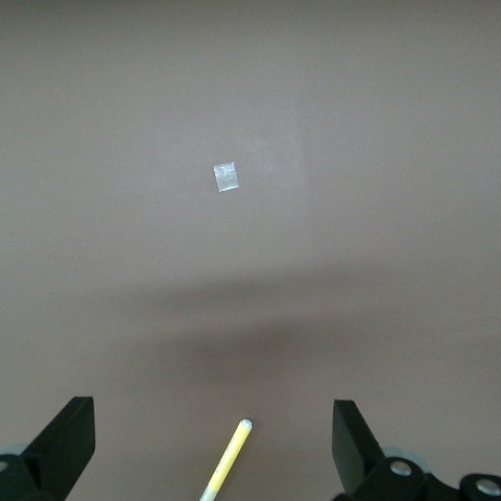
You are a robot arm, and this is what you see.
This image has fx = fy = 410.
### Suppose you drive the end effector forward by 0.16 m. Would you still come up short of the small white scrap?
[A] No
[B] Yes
[B] Yes

